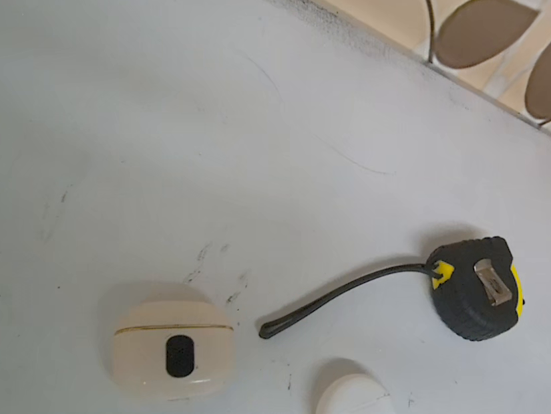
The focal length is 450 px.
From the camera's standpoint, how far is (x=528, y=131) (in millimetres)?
452

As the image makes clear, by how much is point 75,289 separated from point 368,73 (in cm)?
28.0

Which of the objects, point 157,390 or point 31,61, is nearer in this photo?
point 157,390

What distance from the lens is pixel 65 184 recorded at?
279 millimetres

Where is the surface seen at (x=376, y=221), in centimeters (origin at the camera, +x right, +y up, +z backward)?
(7.6, -1.0, -32.9)

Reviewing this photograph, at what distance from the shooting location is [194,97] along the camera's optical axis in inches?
13.23

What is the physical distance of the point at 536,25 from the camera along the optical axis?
1.372 feet

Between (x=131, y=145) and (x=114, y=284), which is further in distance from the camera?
(x=131, y=145)

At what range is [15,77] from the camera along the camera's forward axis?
11.98 inches

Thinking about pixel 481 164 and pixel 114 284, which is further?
pixel 481 164

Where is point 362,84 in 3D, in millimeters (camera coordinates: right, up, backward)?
(79, 97, -398)

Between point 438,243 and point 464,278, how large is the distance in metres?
0.053

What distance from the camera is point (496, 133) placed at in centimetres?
43.1

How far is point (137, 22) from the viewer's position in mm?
352

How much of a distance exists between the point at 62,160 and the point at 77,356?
10.3 cm

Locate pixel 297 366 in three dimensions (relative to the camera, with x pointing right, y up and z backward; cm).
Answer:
(1.4, -8.7, -26.0)

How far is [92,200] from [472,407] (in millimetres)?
262

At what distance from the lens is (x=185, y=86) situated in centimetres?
33.8

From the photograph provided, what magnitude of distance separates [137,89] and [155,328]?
15.6cm

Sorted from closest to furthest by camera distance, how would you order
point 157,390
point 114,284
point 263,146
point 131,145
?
1. point 157,390
2. point 114,284
3. point 131,145
4. point 263,146

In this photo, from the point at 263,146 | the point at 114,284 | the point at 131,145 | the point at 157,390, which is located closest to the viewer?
the point at 157,390

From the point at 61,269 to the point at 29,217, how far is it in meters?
0.030

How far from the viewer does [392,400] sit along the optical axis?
0.263m
